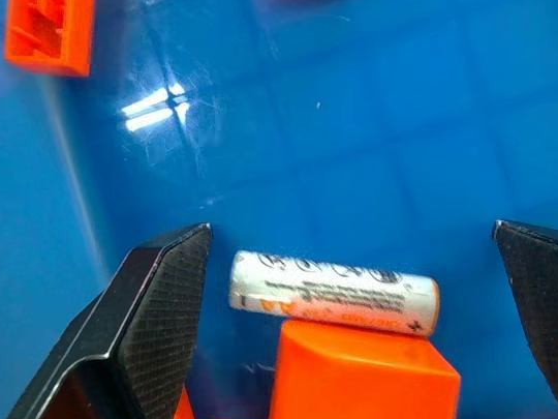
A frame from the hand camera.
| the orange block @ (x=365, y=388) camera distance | 7.8 cm |
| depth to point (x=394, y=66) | 10.3 cm |
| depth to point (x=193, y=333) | 8.7 cm |
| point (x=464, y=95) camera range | 10.2 cm |
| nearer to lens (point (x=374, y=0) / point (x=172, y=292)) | point (x=172, y=292) |
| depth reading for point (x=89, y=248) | 10.5 cm |
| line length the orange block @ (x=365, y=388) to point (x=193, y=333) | 3.7 cm |
